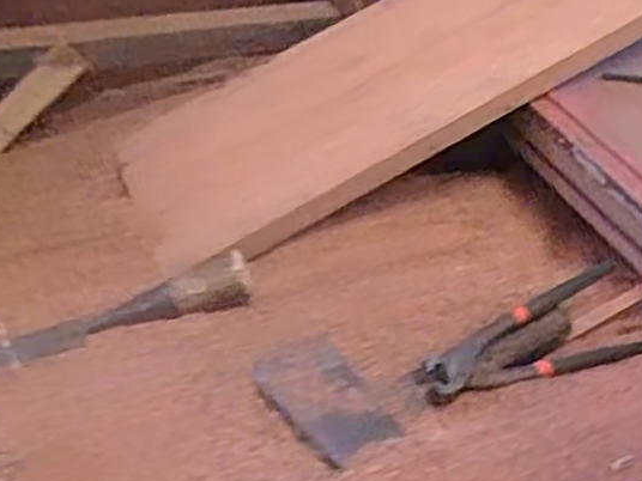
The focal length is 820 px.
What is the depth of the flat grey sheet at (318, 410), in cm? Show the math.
Edges: (278, 349), (368, 448)
Real span ≈ 9.1 cm
Span in the image = √((368 - 278)² + (448 - 349)²) = 134 px
Distance from the camera = focal length · real span / span in the image = 820 · 9.1 / 134 = 55.7 cm
